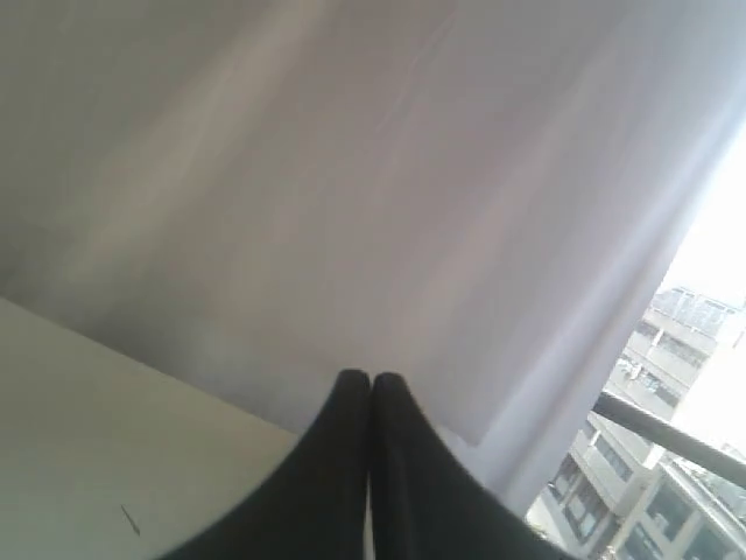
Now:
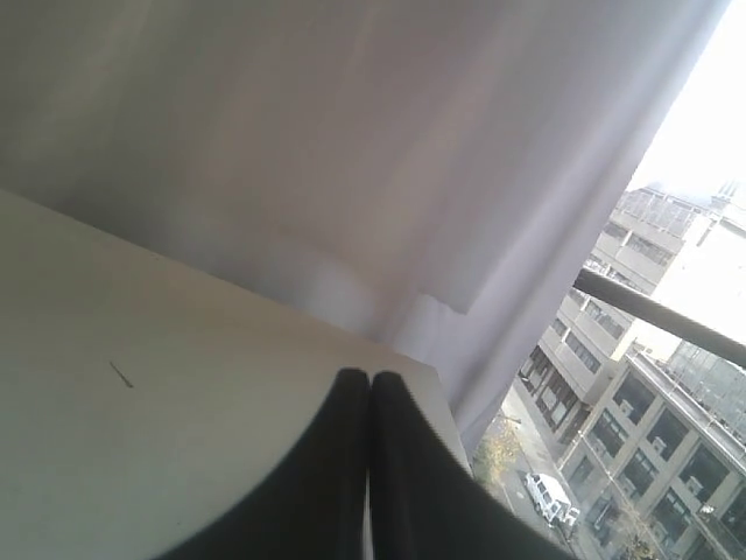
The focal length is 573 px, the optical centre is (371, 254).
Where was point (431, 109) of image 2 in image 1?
[445, 249]
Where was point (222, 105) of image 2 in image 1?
[250, 237]
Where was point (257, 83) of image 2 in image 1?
[284, 219]
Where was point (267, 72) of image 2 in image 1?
[294, 211]
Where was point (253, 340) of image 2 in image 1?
[261, 470]
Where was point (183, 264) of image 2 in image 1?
[200, 382]
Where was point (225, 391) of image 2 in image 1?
hidden
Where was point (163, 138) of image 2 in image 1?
[194, 264]
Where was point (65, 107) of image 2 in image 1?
[108, 234]
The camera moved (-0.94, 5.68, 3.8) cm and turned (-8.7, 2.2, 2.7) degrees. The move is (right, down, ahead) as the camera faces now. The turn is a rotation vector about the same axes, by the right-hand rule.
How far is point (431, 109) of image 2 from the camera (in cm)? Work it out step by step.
Match in image 1: (445, 249)
Lens distortion: small
With the camera's turn undone = (445, 249) rotated by (8.7, -2.2, -2.7) degrees = (421, 158)
Disparity in y = 158 - 109 = 49 px
Pixels from centre = 158 - 254 = -96 px
Depth = (focal length · move down - pixels from centre · move ahead) / disparity = (573 · 5.68 - (-96) · 3.8) / 49 = (3254.64 - (-364.8)) / 49 = 3619.44 / 49 = 73.9 cm
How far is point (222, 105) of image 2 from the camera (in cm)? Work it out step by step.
Match in image 1: (250, 237)
Lens distortion: small
With the camera's turn undone = (250, 237) rotated by (8.7, -2.2, -2.7) degrees = (222, 155)
Disparity in y = 155 - 105 = 50 px
Pixels from centre = 155 - 254 = -99 px
Depth = (focal length · move down - pixels from centre · move ahead) / disparity = (573 · 5.68 - (-99) · 3.8) / 50 = (3254.64 - (-376.2)) / 50 = 3630.84 / 50 = 72.6 cm
